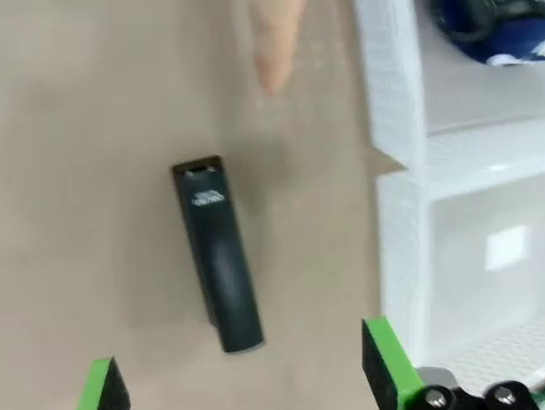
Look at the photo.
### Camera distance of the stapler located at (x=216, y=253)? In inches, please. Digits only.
9.8

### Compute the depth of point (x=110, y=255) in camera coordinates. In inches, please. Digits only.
10.9

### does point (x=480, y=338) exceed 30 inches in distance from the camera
no

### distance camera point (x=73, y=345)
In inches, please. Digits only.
11.4

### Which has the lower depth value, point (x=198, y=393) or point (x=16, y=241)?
point (x=16, y=241)

